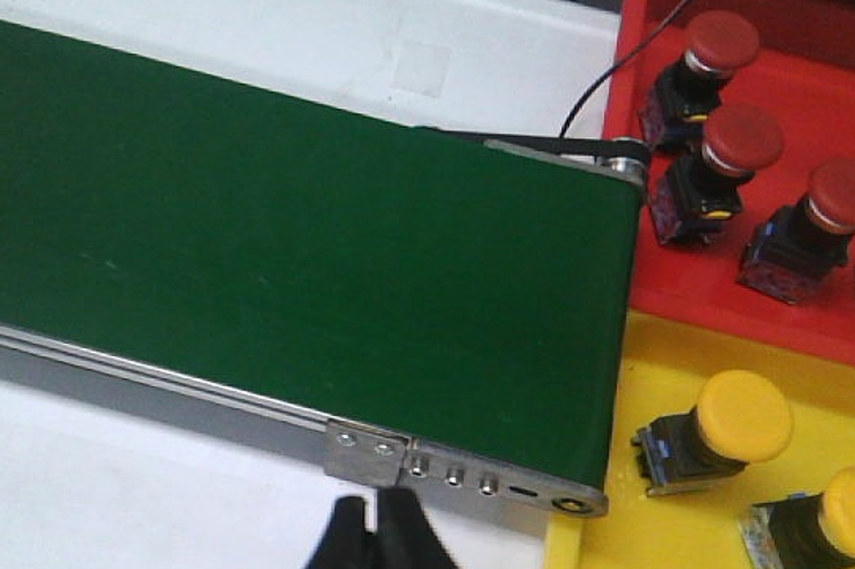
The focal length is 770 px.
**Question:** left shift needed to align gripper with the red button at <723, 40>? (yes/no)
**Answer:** No.

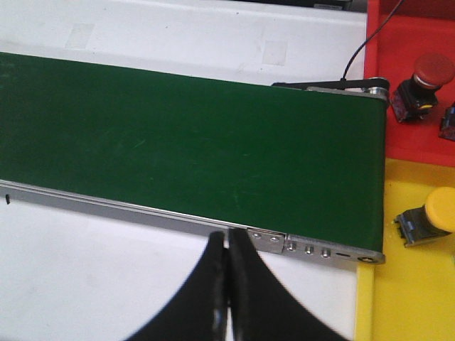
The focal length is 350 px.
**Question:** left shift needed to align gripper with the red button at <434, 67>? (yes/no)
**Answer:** No.

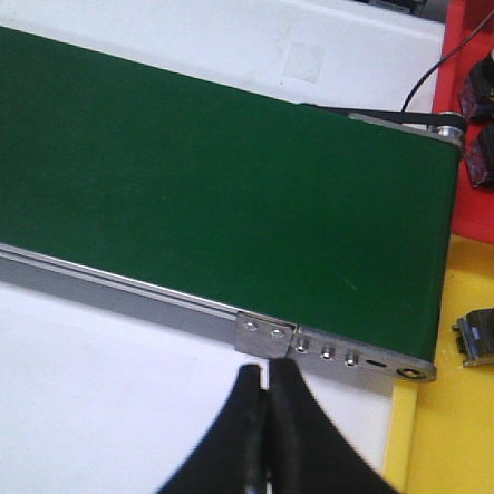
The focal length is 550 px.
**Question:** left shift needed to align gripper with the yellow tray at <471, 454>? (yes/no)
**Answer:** No.

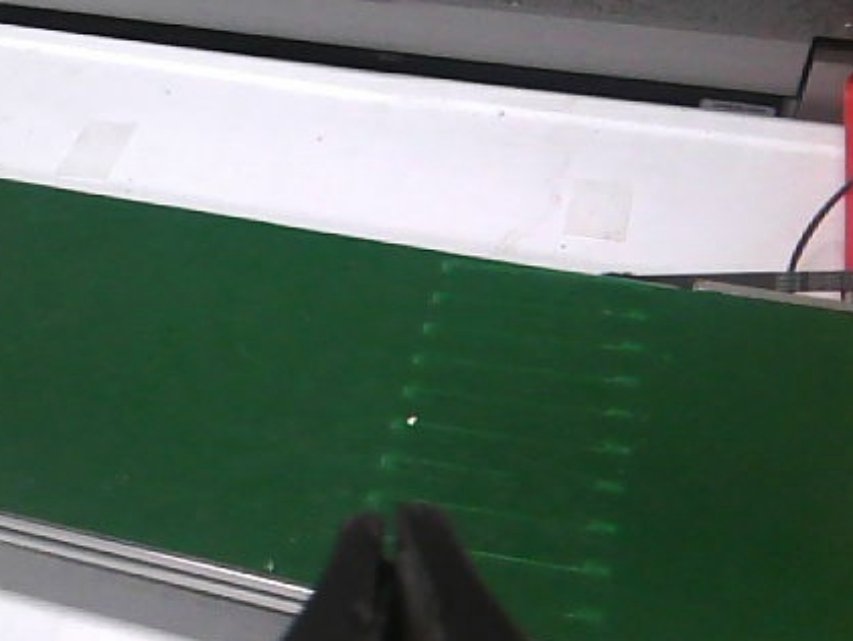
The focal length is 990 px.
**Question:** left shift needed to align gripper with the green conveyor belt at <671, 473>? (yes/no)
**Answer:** No.

